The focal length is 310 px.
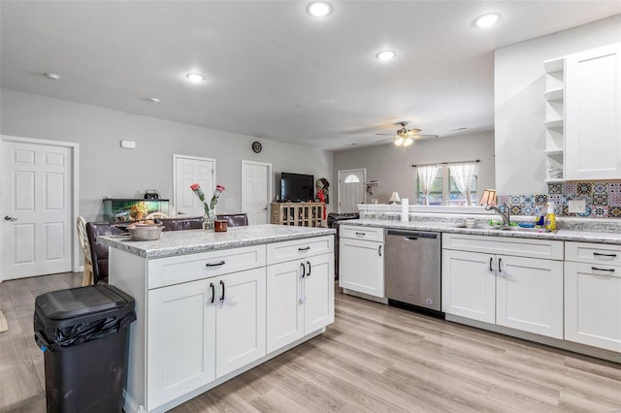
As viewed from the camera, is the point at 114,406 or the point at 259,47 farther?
the point at 259,47

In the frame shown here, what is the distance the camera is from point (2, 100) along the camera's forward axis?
4.20 m

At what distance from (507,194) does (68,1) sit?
161 inches

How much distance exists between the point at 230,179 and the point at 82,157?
2.69 metres

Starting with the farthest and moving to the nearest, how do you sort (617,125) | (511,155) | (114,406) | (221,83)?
(221,83)
(511,155)
(617,125)
(114,406)

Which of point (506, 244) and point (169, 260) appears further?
point (506, 244)

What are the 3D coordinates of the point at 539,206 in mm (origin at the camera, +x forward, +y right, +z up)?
(2875, 2116, 4)

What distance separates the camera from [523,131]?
2945 mm

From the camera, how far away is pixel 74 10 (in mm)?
2451

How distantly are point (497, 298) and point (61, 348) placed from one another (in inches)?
115

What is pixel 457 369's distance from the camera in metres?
2.08

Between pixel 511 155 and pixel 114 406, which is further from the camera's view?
pixel 511 155

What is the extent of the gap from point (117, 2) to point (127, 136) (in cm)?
342

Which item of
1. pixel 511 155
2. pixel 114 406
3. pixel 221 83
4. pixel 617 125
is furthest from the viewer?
pixel 221 83

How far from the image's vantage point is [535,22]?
2.63 metres

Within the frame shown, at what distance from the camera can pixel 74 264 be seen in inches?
190

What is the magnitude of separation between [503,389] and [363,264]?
5.84 feet

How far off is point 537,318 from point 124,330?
284 centimetres

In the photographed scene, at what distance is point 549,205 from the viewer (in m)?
2.68

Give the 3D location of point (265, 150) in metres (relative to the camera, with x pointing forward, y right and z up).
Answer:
(7.62, -1.11, 1.37)

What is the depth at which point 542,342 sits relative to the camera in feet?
8.07

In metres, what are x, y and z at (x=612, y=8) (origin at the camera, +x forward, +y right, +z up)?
(2.45, 2.39, 1.57)

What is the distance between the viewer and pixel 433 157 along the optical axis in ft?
25.2
